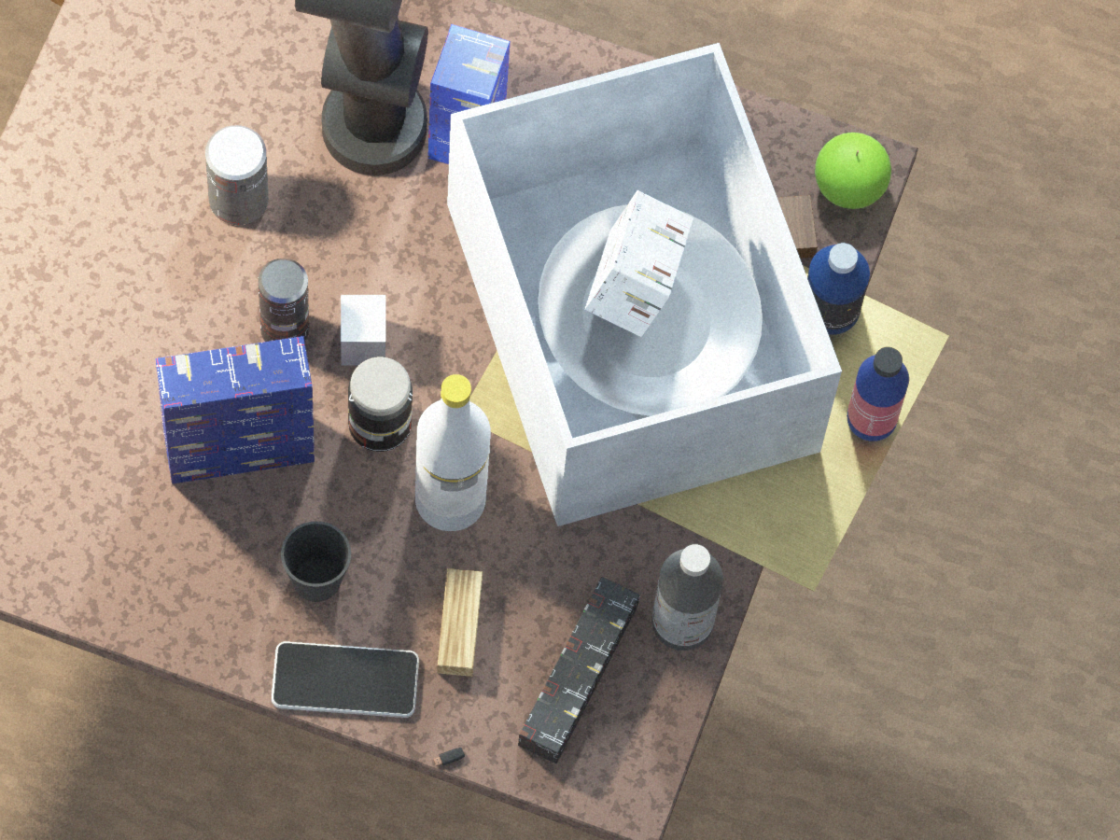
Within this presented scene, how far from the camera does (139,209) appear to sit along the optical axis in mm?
4716

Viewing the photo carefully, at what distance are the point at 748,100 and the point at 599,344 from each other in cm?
41.0

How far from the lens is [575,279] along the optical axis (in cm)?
456.8

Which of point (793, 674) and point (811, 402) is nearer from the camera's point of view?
point (811, 402)

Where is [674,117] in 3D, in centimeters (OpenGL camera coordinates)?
(12.5, 33.2, -469.2)

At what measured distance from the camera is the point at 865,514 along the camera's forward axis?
18.127ft

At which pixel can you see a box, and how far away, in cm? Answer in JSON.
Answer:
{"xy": [579, 670], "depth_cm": 449.0}

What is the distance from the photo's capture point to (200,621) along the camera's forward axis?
4533mm

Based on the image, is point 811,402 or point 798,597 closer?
point 811,402

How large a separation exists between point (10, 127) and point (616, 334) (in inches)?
28.92

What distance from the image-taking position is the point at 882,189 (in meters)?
4.712

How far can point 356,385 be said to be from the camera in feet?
14.842

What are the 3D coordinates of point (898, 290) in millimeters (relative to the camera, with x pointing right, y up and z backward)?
(447, 171, -5651)

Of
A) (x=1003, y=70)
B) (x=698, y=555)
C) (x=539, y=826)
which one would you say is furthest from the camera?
(x=1003, y=70)

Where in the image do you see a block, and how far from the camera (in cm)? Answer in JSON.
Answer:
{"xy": [459, 623], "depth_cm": 451.8}

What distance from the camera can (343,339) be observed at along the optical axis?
459.6cm

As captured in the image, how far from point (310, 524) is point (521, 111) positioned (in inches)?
19.47

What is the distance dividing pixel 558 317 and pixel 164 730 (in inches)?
42.78

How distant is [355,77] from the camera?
4.573 meters
